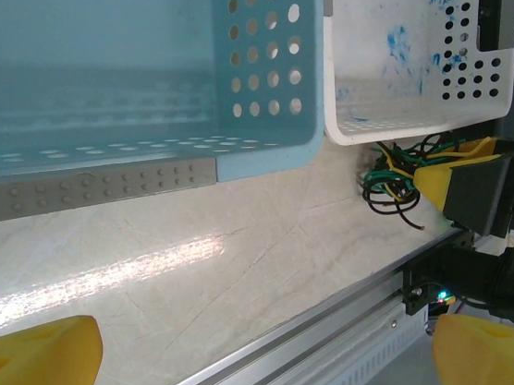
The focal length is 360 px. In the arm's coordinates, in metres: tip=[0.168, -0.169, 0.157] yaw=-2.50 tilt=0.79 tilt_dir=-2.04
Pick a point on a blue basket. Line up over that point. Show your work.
Blue basket: at (103, 71)
Going straight down, the gripper lands at: (90, 239)
Gap right in the picture ~ 0.010 m
Gap up in the picture ~ 0.089 m
Picture right, in the arm's axes = (cos(yaw), sin(yaw)) = (cos(-2.50), sin(-2.50)) = (-0.801, -0.598)
Picture up, in the arm's axes = (-sin(yaw), cos(yaw)) = (0.598, -0.801)
Move = gap right * picture right + gap up * picture up = 0.010 * (-0.801, -0.598) + 0.089 * (0.598, -0.801) = (0.045, -0.077) m
Goal = tip + move = (0.168, -0.169) + (0.045, -0.077) = (0.213, -0.246) m
Distance to move = sqrt(0.045**2 + (-0.077)**2) = 0.089 m
Already lined up (within 0.02 m)? 0.089 >= 0.02, so no
